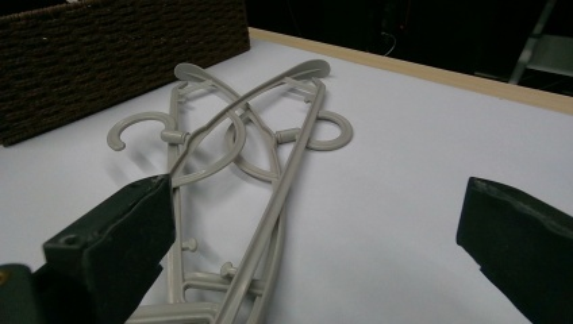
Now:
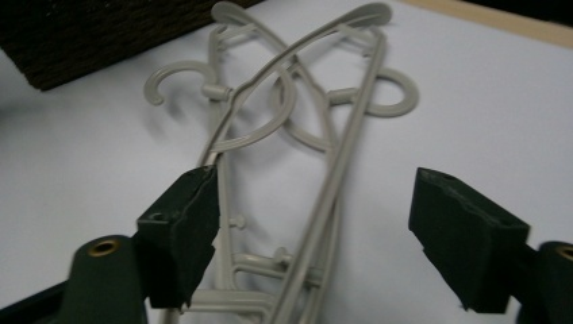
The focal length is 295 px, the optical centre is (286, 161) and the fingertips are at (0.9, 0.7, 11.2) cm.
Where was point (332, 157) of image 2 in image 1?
[276, 184]
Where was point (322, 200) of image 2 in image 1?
[265, 220]
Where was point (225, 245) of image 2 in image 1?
[176, 265]
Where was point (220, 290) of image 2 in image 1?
[170, 304]
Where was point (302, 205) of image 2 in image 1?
[249, 229]
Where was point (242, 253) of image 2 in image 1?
[193, 271]
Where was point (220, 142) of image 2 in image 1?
[176, 178]
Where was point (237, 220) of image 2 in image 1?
[189, 243]
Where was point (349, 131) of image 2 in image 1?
[292, 161]
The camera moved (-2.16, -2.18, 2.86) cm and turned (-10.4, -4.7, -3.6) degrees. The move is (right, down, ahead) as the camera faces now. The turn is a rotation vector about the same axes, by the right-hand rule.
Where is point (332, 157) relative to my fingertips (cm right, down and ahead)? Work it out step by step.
Match in image 1: (276, 184)
Lens distortion: small
With the camera's turn undone = (276, 184) rotated by (10.4, 4.7, 3.6) degrees = (301, 130)
Shift in x = 301 - 332 = -31 px
Pixels from centre = 301 - 286 = 15 px
Depth = (focal length * move right - pixels from centre * move ahead) / shift = (295 * (-2.16) - 15 * 2.86) / (-31) = (-637.2 - 42.9) / (-31) = -680.1 / (-31) = 21.9 cm
Right of the camera = (x - centre x) * depth / focal length = (332 - 286) * 21.9 / 295 = 3.4 cm
Down from the camera = (y - centre y) * depth / focal length = (157 - 161) * 21.9 / 295 = -0.3 cm
Offset = (right, down, depth) - fingertips = (3.4, -0.3, 21.9) - (0.9, 0.7, 11.2) = (2.5, -1.0, 10.7) cm
If I closed now, would that point be between the fingertips? no
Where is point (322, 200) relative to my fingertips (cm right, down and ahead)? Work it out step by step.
Match in image 1: (265, 220)
Lens distortion: small
With the camera's turn undone = (265, 220) rotated by (10.4, 4.7, 3.6) degrees = (288, 165)
Shift in y = 165 - 200 = -35 px
Pixels from centre = 165 - 161 = 4 px
Depth = (focal length * move down - pixels from centre * move ahead) / shift = (295 * (-2.18) - 4 * 2.86) / (-35) = (-643.1 - 11.44) / (-35) = -654.54 / (-35) = 18.7 cm
Right of the camera = (x - centre x) * depth / focal length = (322 - 286) * 18.7 / 295 = 2.3 cm
Down from the camera = (y - centre y) * depth / focal length = (200 - 161) * 18.7 / 295 = 2.5 cm
Offset = (right, down, depth) - fingertips = (2.3, 2.5, 18.7) - (0.9, 0.7, 11.2) = (1.4, 1.8, 7.5) cm
If I closed now, would that point be between the fingertips? no
